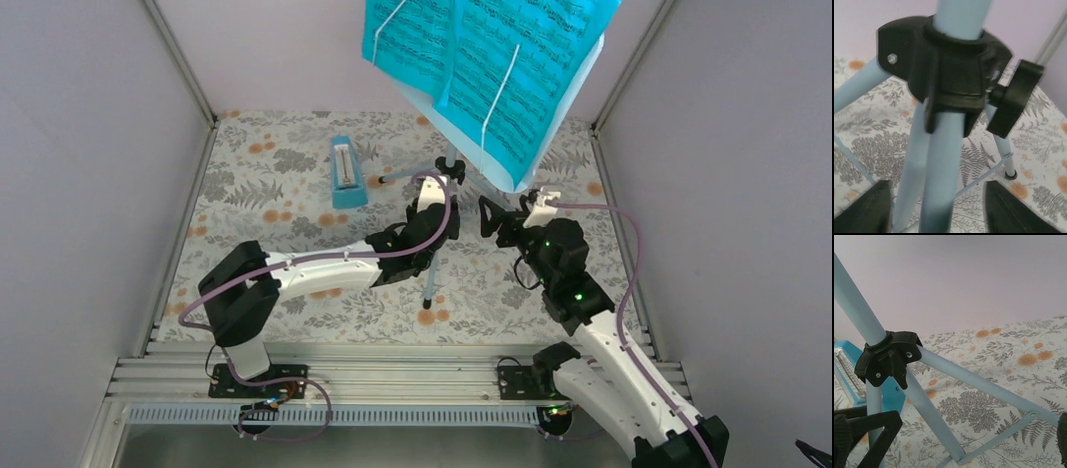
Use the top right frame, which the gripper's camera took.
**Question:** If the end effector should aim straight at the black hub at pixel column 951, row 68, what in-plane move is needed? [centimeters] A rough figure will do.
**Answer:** 0 cm to the right and 5 cm up, roughly.

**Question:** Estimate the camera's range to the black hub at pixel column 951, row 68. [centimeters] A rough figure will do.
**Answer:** Looks like 8 cm.

